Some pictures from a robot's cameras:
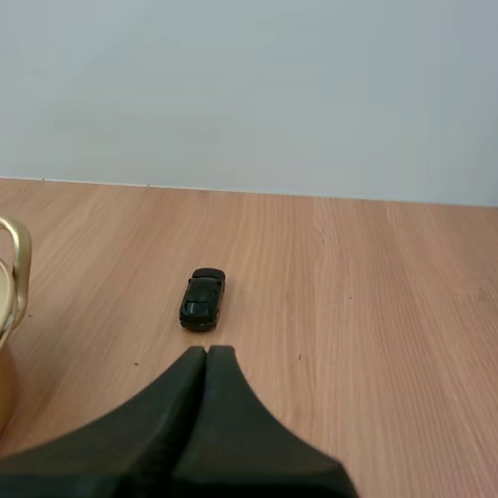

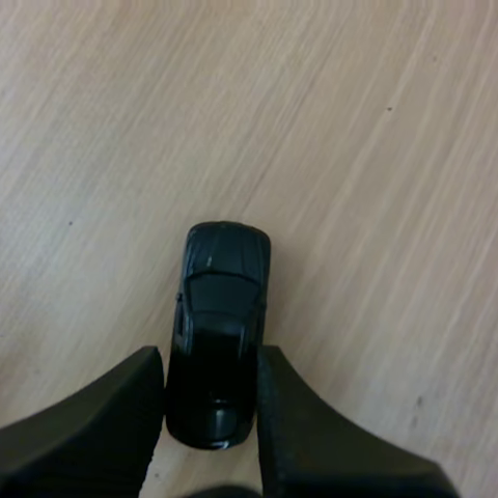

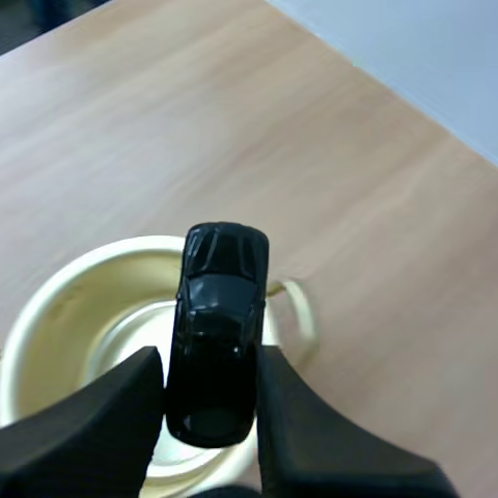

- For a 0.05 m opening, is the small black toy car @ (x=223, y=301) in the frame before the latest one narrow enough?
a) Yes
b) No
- a
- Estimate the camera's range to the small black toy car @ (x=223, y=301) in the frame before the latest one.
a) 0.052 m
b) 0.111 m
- b
